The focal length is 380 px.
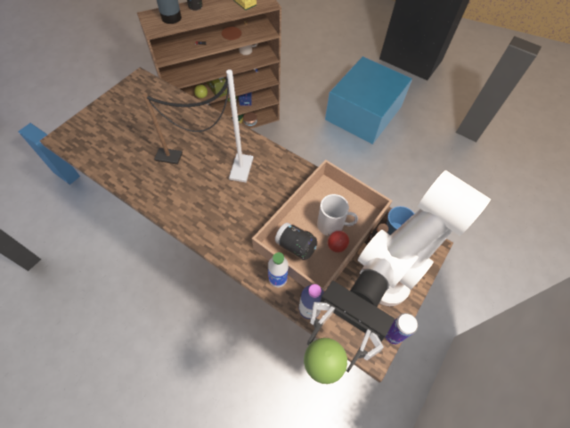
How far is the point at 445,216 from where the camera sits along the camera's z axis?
73.9cm

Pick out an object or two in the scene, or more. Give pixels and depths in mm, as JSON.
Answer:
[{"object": "can", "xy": [402, 328], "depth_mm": 935}, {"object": "mug", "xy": [334, 209], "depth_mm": 1218}, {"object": "jar", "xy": [296, 241], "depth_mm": 1085}, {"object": "bottle", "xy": [308, 300], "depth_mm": 968}]

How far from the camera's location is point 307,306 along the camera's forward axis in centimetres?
97.6

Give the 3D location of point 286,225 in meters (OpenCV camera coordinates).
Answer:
(0.004, 0.033, 1.126)

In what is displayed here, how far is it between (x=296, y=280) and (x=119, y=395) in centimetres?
100.2

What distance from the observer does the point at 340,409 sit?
1.548 metres

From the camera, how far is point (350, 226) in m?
1.223

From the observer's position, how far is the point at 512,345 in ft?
3.682

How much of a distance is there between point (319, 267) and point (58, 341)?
1277 millimetres

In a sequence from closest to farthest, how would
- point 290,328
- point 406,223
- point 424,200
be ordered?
point 424,200 → point 406,223 → point 290,328

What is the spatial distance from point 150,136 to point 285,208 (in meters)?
0.604

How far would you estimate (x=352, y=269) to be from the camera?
1.152m

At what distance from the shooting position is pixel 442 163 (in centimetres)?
220.1

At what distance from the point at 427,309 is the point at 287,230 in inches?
40.10

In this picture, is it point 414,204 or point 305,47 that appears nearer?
point 414,204

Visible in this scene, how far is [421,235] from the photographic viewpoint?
78.3 cm

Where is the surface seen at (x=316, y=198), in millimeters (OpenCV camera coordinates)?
(107, -53, 1275)
